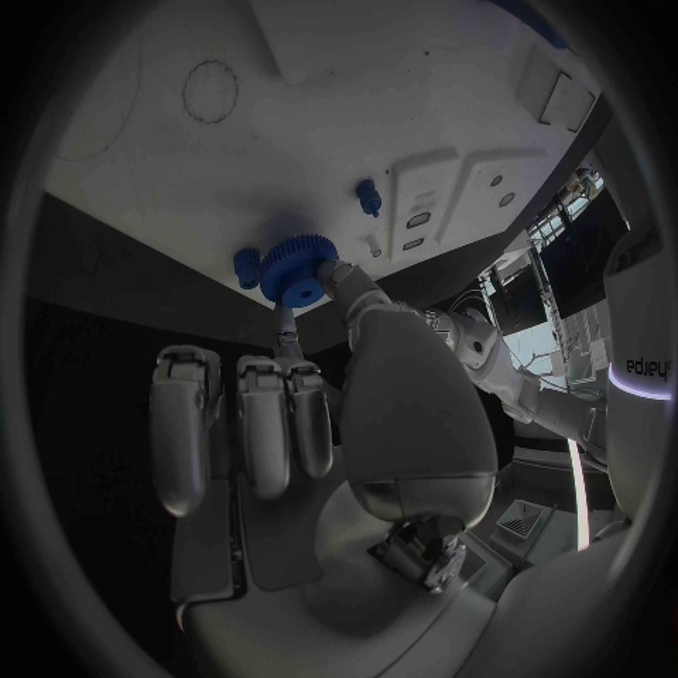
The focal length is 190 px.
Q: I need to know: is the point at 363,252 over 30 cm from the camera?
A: no
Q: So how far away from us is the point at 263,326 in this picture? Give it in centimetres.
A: 29
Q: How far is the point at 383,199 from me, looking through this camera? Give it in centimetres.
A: 13
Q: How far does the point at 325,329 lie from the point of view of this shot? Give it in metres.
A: 0.43
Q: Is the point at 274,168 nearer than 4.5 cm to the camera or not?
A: no
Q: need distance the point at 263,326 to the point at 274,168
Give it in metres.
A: 0.23
